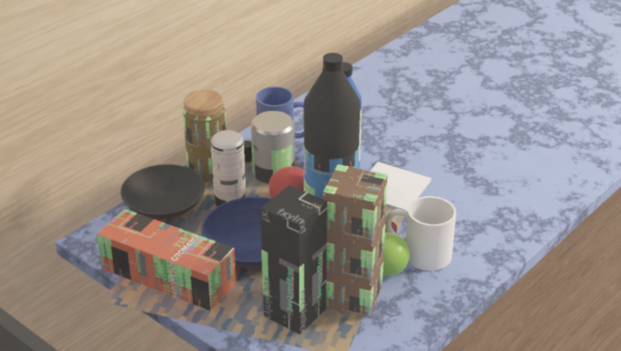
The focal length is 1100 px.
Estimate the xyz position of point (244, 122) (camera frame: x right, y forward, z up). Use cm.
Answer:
(-15.2, 252.5, 12.2)

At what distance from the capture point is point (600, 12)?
2.433m

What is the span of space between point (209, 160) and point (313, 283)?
1.281 ft

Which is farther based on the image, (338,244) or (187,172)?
(187,172)

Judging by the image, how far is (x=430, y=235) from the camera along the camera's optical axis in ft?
5.546

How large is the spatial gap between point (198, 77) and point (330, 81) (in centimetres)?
74.1

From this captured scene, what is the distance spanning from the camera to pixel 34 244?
2163 millimetres

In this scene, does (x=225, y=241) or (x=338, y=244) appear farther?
(x=225, y=241)

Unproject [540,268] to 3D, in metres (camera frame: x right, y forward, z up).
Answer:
(0.657, 3.145, -0.264)

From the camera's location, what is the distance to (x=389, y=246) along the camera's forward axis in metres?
1.684

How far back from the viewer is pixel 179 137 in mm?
2372

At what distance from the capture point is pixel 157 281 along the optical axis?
1.679 m

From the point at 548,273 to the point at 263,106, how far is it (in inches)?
58.32

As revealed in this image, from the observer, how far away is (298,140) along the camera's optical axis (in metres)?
2.027

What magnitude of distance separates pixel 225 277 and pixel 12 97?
0.587 meters

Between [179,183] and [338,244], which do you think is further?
[179,183]

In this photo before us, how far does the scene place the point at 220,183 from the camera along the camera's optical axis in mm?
1818

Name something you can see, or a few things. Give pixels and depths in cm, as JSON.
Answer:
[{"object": "bowl", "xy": [162, 191], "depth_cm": 189.2}]
